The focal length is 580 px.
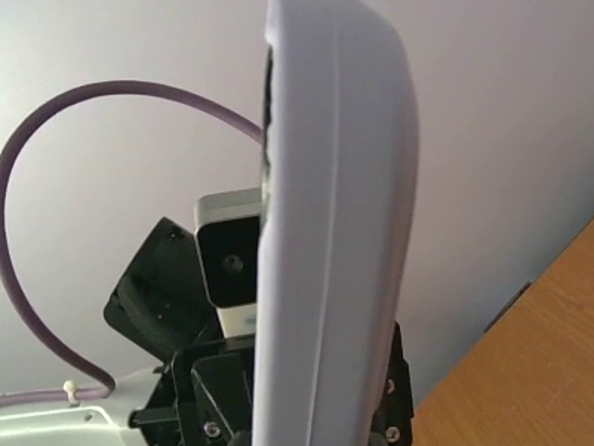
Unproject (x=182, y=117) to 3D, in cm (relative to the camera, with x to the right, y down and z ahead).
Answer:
(-13.2, -12.1, 68.2)

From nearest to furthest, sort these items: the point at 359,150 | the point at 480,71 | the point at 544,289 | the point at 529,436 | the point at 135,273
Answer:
the point at 359,150 < the point at 135,273 < the point at 529,436 < the point at 544,289 < the point at 480,71

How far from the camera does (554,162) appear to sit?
72.9 centimetres

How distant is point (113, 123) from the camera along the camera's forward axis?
680 millimetres

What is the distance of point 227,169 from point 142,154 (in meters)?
0.100

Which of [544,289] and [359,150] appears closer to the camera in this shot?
[359,150]

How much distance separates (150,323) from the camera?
32.0 cm

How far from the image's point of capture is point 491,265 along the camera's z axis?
0.759 metres

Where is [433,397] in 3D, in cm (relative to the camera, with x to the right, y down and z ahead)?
(16.7, 21.4, 69.5)

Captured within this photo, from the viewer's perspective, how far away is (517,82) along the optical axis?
27.70 inches

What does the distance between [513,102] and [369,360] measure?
0.716 meters

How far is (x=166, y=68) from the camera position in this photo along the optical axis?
671 mm

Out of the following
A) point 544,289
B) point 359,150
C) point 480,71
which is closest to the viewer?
point 359,150

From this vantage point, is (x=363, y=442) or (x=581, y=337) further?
(x=581, y=337)

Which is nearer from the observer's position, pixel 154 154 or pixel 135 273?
pixel 135 273

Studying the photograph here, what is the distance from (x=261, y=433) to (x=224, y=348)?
18.1cm

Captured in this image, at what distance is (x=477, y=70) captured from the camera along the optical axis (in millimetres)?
699

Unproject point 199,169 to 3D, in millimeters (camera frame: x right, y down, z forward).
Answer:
(-116, -63, 697)

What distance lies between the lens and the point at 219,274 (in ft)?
0.777

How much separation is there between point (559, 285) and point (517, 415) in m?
0.163

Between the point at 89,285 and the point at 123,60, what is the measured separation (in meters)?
0.277

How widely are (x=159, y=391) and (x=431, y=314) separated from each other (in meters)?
0.486

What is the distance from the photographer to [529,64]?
69.9 cm
